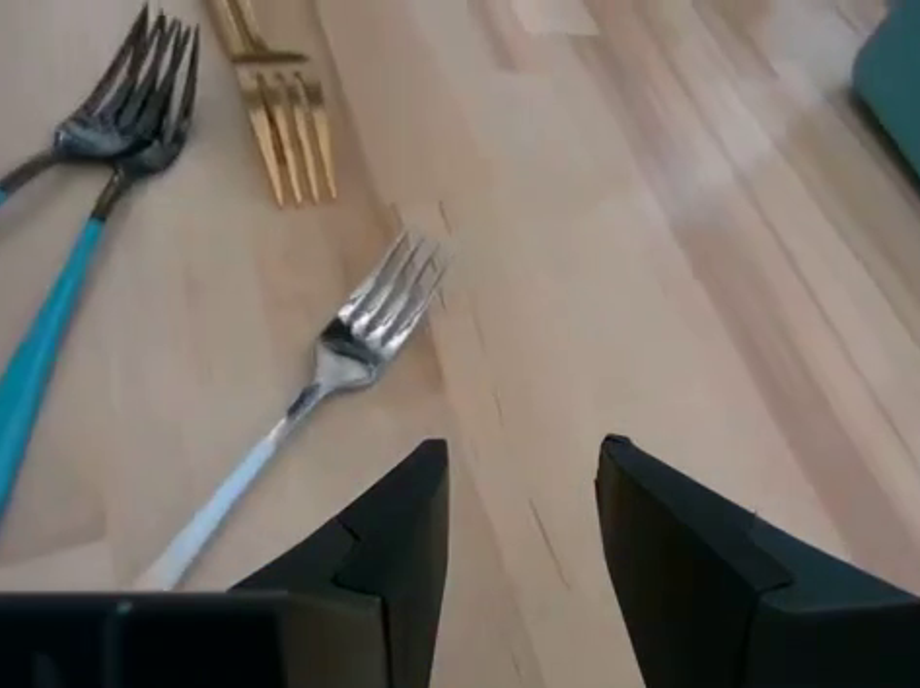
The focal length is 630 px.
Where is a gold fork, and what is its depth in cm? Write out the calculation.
Location: (286, 105)
Endpoints: (247, 108), (319, 83)
Size in pixels = sqrt((319 - 247)^2 + (108 - 83)^2) = 76 px
Physical size: about 2.6 cm
Depth = focal length * physical size / size in pixels = 630 * 2.6 / 76 = 21.6 cm
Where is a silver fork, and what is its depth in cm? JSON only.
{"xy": [364, 337], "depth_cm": 18.5}
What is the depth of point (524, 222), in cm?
22.9
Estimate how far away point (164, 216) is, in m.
0.191
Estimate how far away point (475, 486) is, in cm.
17.6
